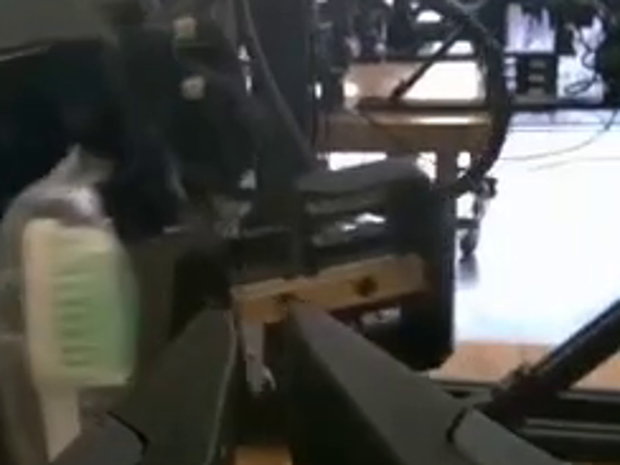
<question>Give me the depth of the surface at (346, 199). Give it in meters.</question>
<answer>0.203 m</answer>
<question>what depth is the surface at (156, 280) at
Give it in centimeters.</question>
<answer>18.2 cm</answer>
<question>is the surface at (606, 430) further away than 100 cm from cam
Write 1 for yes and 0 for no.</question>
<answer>0</answer>
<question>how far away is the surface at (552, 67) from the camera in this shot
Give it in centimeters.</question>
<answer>252.0 cm</answer>
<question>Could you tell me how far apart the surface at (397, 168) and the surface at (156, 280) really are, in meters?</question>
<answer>0.068 m</answer>
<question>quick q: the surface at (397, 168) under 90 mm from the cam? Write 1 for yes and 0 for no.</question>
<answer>0</answer>
